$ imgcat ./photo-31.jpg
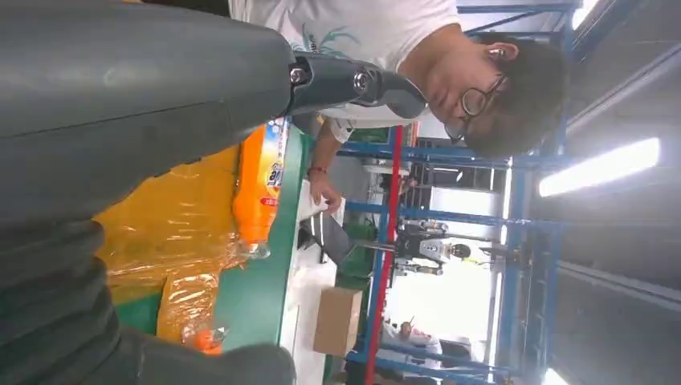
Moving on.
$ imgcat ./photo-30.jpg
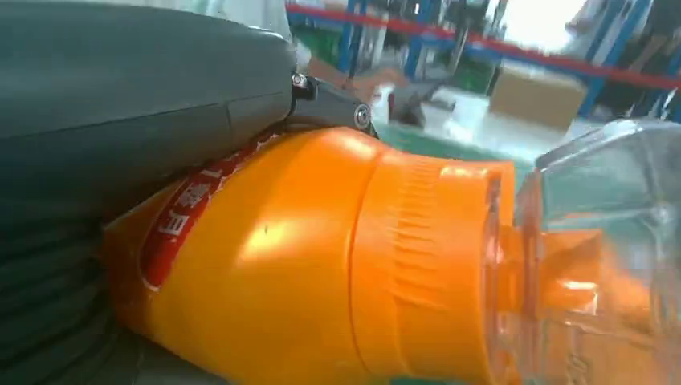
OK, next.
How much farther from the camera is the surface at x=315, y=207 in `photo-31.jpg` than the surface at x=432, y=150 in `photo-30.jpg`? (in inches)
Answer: 14.7 inches.
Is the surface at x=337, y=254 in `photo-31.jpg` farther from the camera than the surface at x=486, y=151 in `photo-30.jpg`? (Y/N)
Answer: Y.
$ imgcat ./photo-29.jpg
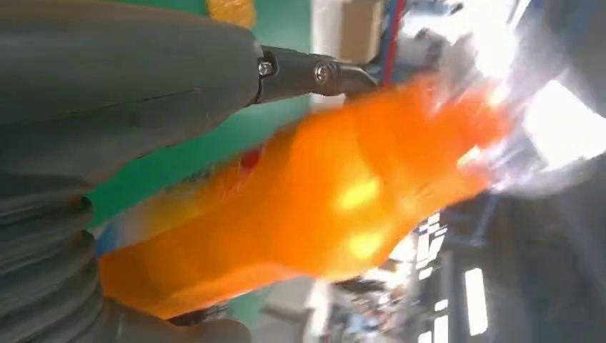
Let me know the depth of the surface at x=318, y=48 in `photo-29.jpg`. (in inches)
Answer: 36.9 inches.
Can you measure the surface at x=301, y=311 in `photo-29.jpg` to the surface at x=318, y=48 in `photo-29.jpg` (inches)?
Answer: 49.6 inches.
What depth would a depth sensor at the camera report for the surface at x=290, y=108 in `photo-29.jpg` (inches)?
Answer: 31.5 inches.
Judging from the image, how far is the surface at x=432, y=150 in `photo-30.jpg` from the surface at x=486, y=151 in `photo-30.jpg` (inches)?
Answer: 5.9 inches.
